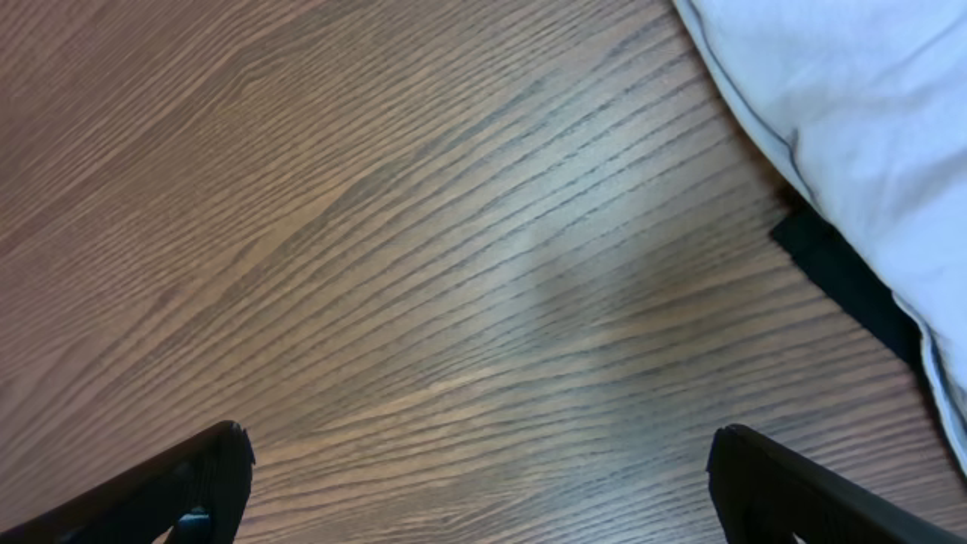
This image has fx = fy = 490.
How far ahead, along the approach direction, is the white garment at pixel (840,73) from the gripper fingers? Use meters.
0.107 meters.
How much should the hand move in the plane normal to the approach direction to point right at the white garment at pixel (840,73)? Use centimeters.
12.2 centimeters right, then 6.3 centimeters up.
